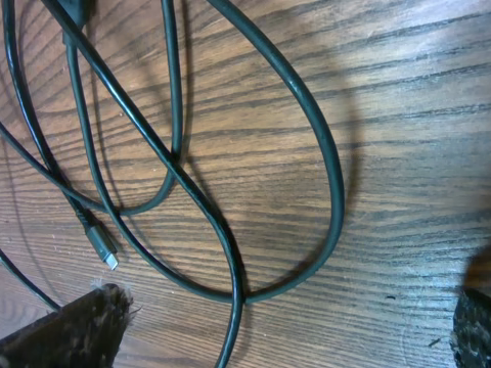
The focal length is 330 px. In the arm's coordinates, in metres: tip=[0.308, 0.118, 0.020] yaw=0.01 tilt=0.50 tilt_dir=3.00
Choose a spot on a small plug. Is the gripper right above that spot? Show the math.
Small plug: pixel (105, 248)
Going straight down, the gripper lands at: (332, 257)
Error right in the picture: about -0.143 m
Error up in the picture: about -0.040 m (as if seen from straight overhead; perspective puts the point's pixel above the landing spot)
Picture right, in the arm's axes = (cos(yaw), sin(yaw)) = (cos(0.01), sin(0.01)) = (1.000, 0.010)
Picture up, in the arm's axes = (-sin(yaw), cos(yaw)) = (-0.010, 1.000)
Move = error right * picture right + error up * picture up = -0.143 * (1.000, 0.010) + (-0.040) * (-0.010, 1.000) = (-0.143, -0.041) m
Goal = tip + move = (0.308, 0.118) + (-0.143, -0.041) = (0.165, 0.077) m
Length of the move = sqrt((-0.143)^2 + (-0.041)^2) = 0.149 m
Lined up (within 0.02 m)? 0.149 >= 0.02, so no
